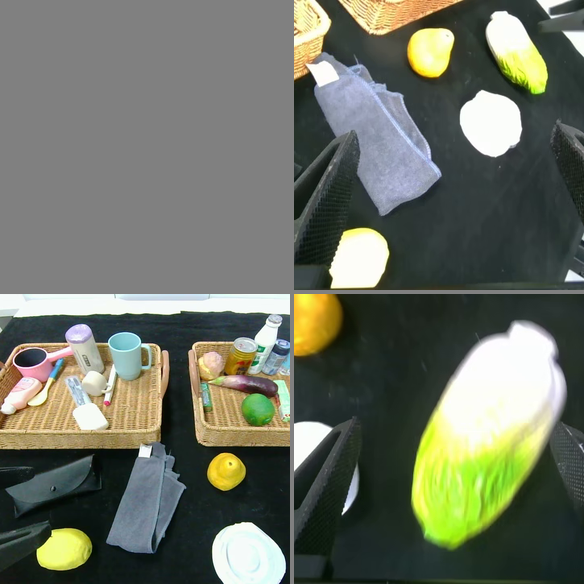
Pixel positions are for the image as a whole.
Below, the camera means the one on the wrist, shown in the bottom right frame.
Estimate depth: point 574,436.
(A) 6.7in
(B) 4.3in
(B)
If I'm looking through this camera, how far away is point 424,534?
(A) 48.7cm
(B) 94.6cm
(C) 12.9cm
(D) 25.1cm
(D)
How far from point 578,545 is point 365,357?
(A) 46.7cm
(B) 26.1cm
(B)
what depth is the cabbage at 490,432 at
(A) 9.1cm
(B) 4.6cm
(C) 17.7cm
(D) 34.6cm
(C)
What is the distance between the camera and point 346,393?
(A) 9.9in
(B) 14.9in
(A)
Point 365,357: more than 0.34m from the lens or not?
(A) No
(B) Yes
(A)
